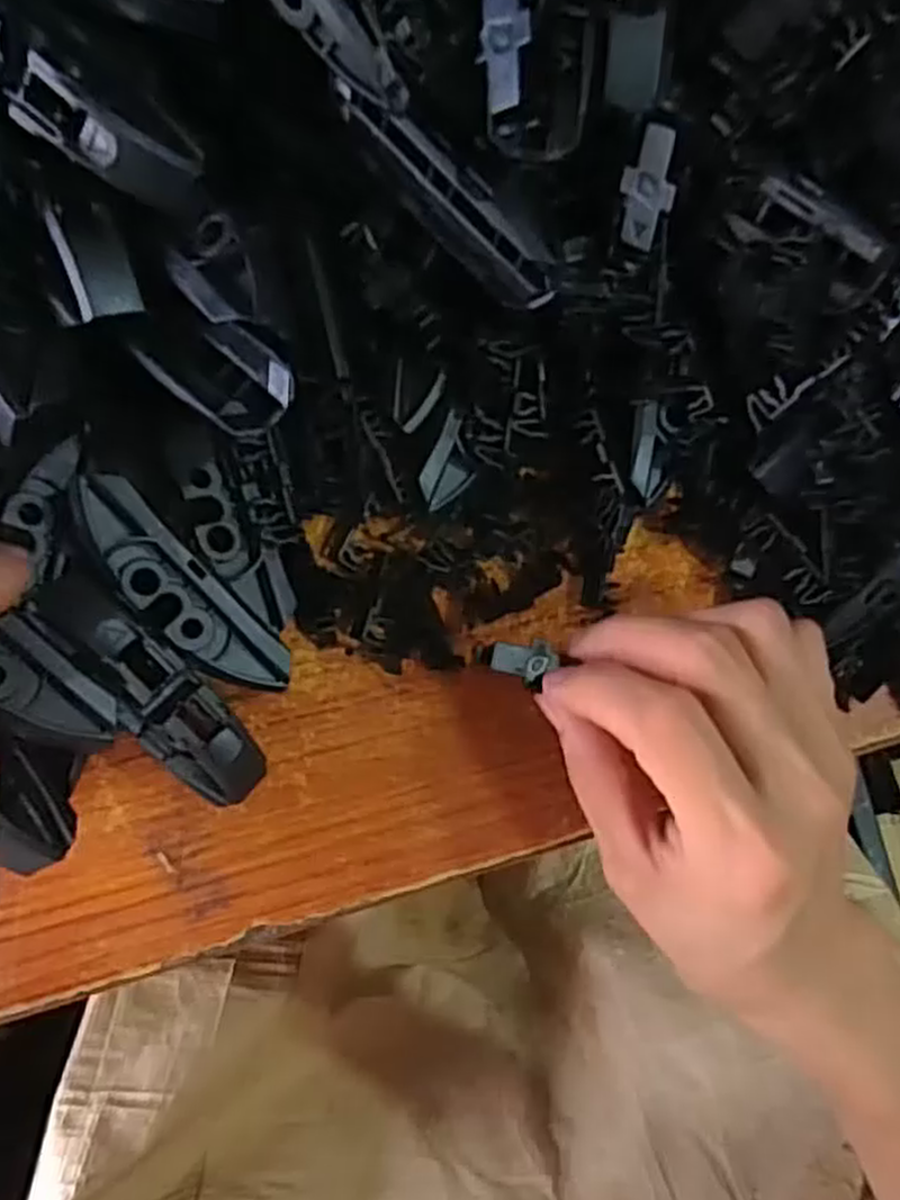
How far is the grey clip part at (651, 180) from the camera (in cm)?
20.4
